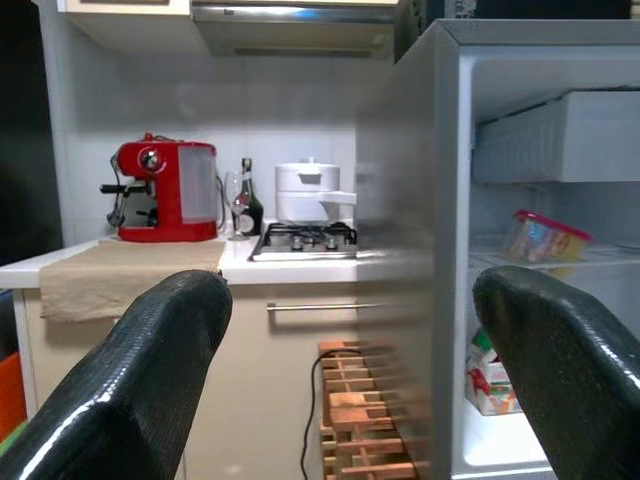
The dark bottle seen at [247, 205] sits 111 centimetres from the camera.
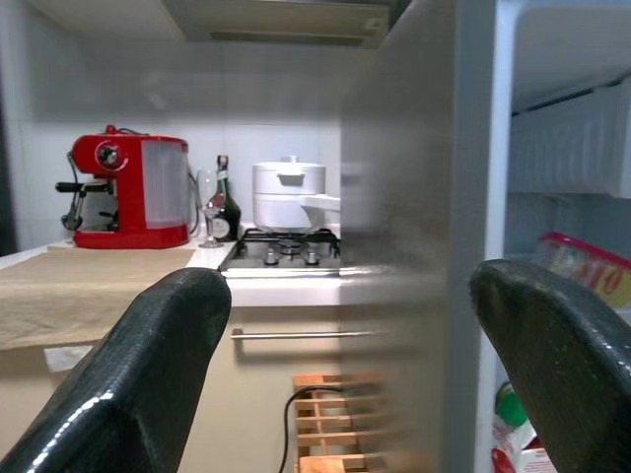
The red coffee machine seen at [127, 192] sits 89 centimetres from the camera.
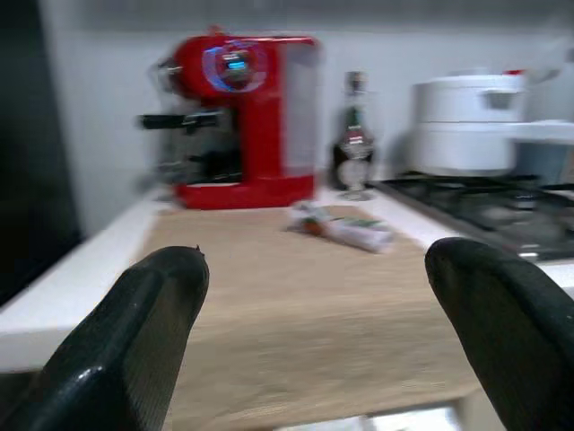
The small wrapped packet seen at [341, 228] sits 40 centimetres from the camera.
